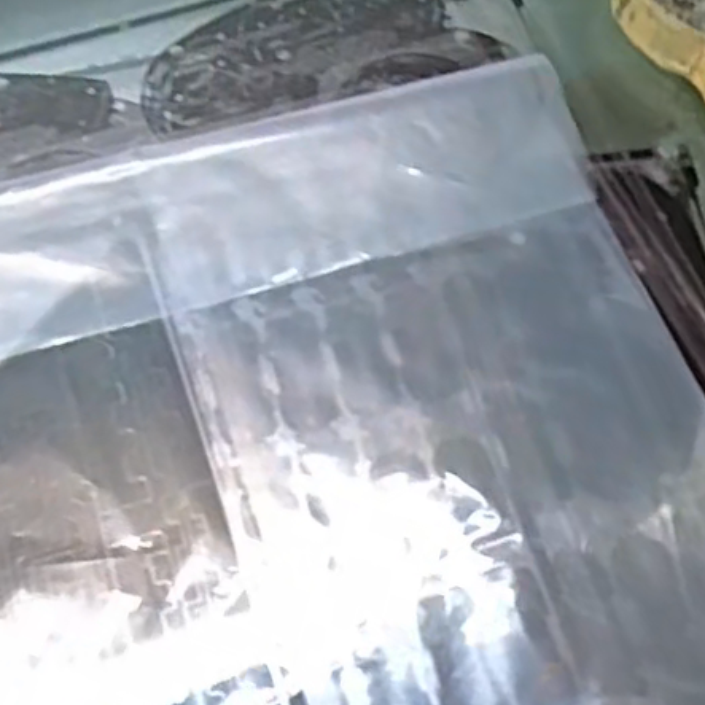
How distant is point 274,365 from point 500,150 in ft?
0.40

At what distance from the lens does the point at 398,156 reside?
1.164ft

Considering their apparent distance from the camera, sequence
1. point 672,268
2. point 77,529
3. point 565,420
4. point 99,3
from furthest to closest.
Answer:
point 99,3, point 672,268, point 565,420, point 77,529

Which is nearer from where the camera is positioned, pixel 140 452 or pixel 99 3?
pixel 140 452

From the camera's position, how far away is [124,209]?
33.8 cm

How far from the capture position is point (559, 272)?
13.71 inches

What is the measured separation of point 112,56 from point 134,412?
0.522 ft

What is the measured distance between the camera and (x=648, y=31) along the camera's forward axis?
1.309ft

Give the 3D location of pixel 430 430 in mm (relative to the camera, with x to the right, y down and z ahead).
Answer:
(25, 26, 316)

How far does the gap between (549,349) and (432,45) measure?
14.5 centimetres

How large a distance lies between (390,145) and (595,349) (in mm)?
105

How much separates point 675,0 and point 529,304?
166mm

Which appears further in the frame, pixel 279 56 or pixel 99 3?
pixel 99 3

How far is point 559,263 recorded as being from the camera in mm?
350

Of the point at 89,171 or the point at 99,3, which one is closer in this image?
the point at 89,171

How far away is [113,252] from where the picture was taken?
33.0 cm

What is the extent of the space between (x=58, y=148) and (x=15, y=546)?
155mm

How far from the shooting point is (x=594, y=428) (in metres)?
0.32

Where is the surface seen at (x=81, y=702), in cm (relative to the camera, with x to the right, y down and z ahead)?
(-7.8, 10.0, 26.5)

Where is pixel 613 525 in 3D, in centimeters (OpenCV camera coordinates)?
(8.2, 5.5, 30.8)

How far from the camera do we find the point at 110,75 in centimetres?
37.0

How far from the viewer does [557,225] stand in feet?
1.17

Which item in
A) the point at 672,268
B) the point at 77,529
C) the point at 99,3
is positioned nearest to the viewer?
the point at 77,529
